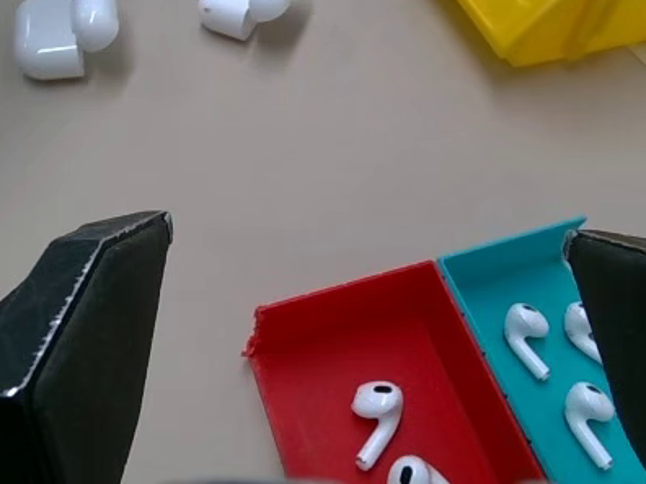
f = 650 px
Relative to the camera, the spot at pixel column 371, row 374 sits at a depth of 0.239 m.
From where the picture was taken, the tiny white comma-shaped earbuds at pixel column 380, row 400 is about 0.226 m away.
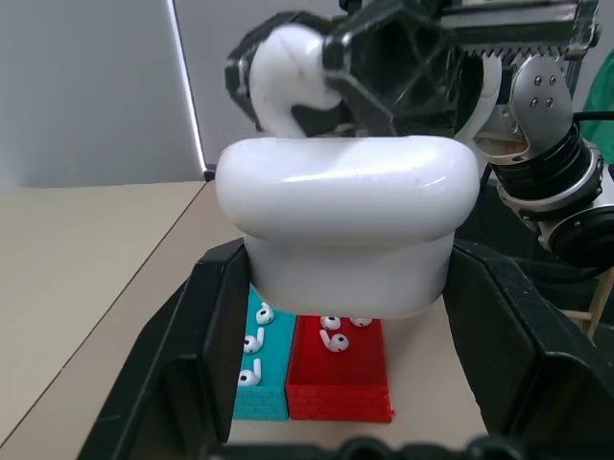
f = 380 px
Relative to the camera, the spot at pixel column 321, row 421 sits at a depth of 0.260 m.
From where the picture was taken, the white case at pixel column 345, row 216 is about 0.071 m away.
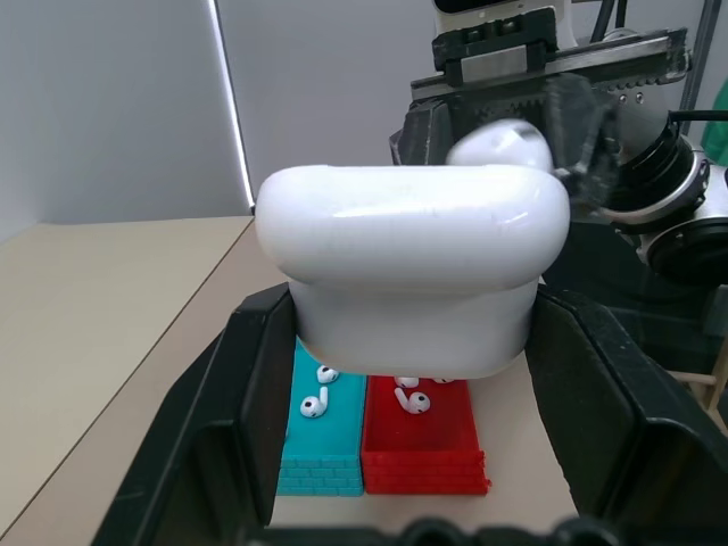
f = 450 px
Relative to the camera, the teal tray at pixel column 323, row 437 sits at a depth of 0.299 m.
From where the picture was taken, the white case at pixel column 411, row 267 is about 0.075 m away.
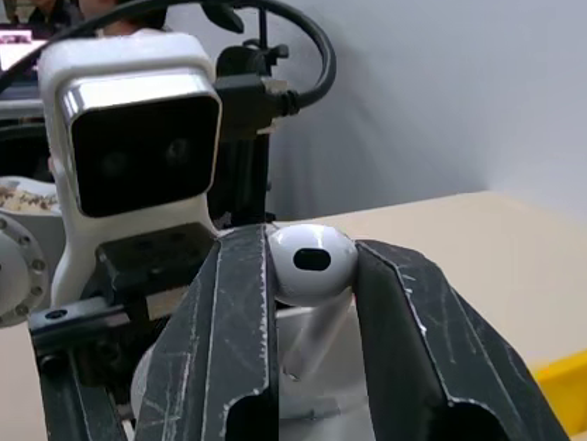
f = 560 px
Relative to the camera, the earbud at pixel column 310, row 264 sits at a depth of 0.096 m.
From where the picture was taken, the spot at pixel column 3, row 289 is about 0.228 m away.
